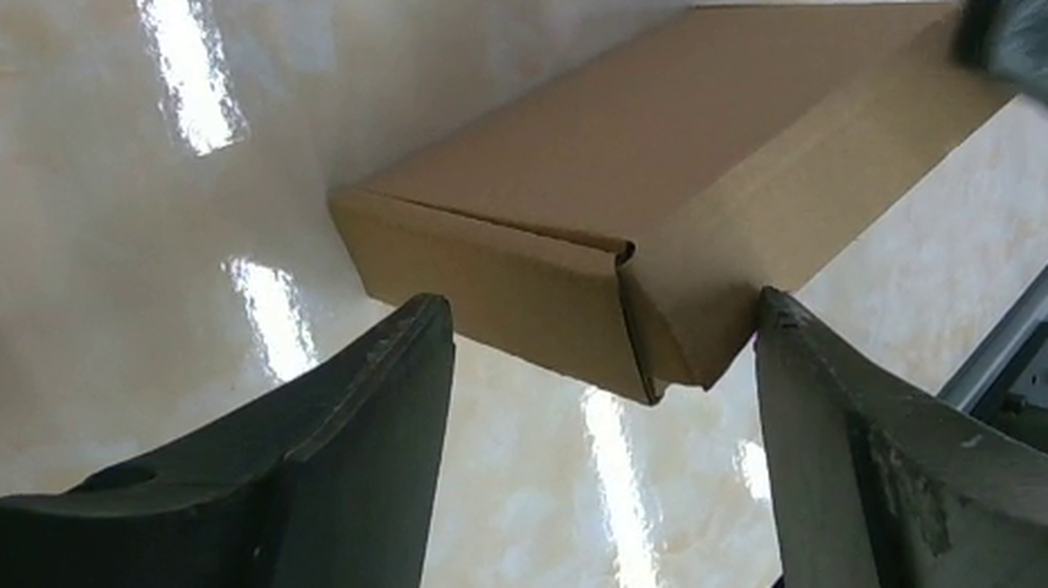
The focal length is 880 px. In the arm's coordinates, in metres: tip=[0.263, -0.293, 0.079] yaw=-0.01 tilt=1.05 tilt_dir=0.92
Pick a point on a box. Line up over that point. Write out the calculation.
Box: pixel (605, 228)
Where the gripper would land: (598, 315)
Offset right in the picture ≈ -0.008 m
Offset up in the picture ≈ 0.016 m
Picture right, in the arm's axes = (cos(yaw), sin(yaw)) = (cos(-0.01), sin(-0.01)) = (1.000, -0.010)
Picture up, in the arm's axes = (-sin(yaw), cos(yaw)) = (0.010, 1.000)
Move = offset right × picture right + offset up × picture up = -0.008 × (1.000, -0.010) + 0.016 × (0.010, 1.000) = (-0.008, 0.016) m
New position = tip + move = (0.263, -0.293) + (-0.008, 0.016) = (0.255, -0.277) m
Distance to move = √((-0.008)² + 0.016²) = 0.018 m
Already lined up (within 0.02 m)? 0.018 < 0.02, so yes
